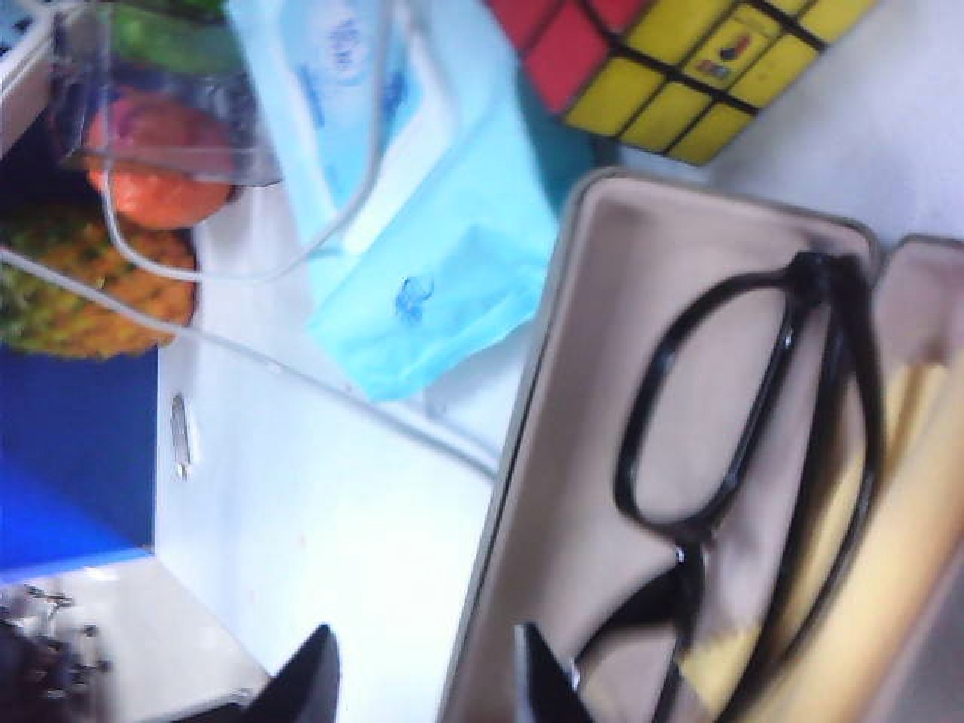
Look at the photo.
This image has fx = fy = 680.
What's the horizontal offset of the yellow cloth near (844, 601) from the tool tip in this view (cm)? Don't use digits.
right by seven centimetres

